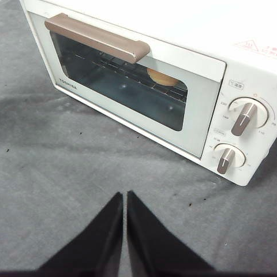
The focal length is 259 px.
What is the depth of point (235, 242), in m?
0.327
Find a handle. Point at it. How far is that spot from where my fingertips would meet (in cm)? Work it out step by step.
Where the fingertips would meet: pixel (125, 200), depth ~ 12.3 cm
Handle: pixel (97, 38), depth ~ 28.5 cm
Forward = object depth - fingertip depth = 28.5 - 12.3 = 16.2 cm
Right of the fingertips ~ -2.9 cm
Down from the fingertips ~ -13.8 cm
Straight-line distance = sqrt(forward**2 + right**2 + down**2) = sqrt(16.2**2 + (-2.9)**2 + (-13.8)**2) = 21.5 cm
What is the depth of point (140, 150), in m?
0.422
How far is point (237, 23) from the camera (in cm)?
25.4
